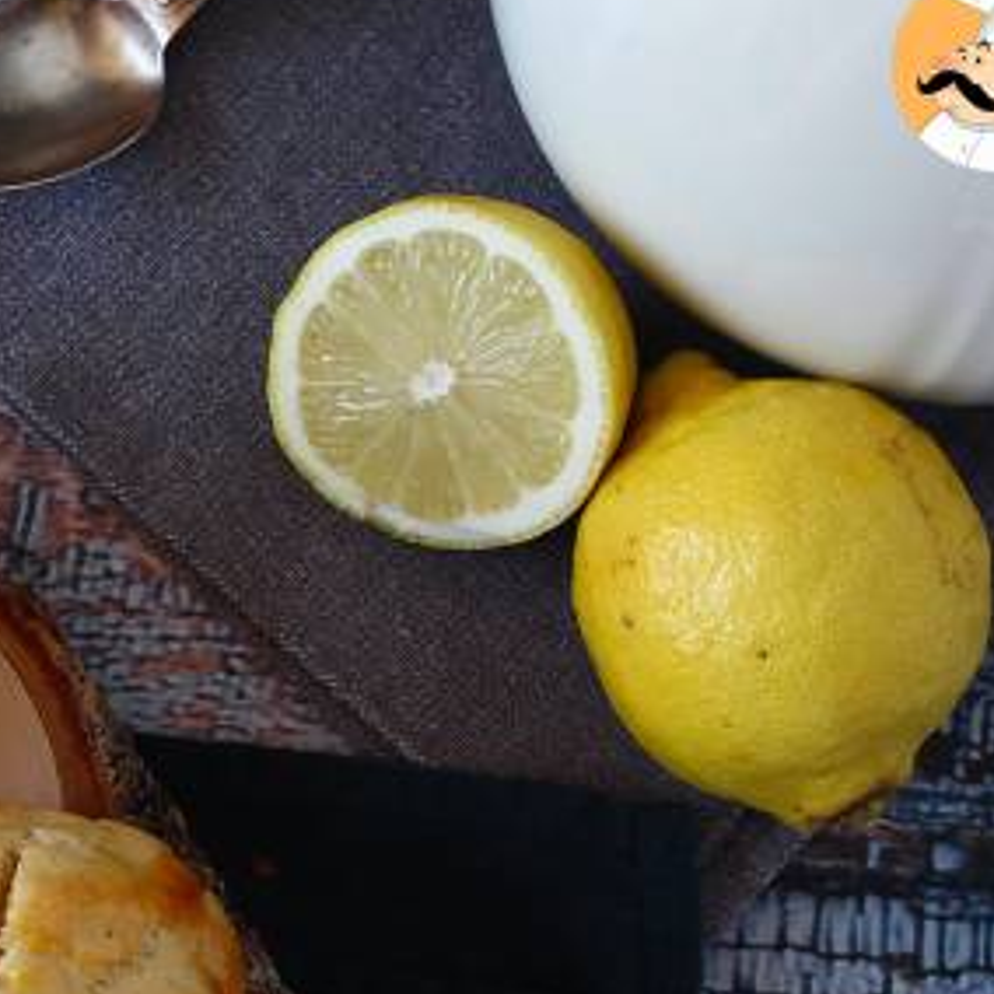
**From the halved lemon at pixel (453,372), how far is the spoon bowl at pixel (36,92) in m? Digits only.**
0.095

**Camera-to-spoon bowl at pixel (36,92) range in m? Digits only.**
0.575

**Is the camera more than 1 m away from the halved lemon at pixel (453,372)? (yes/no)**
no

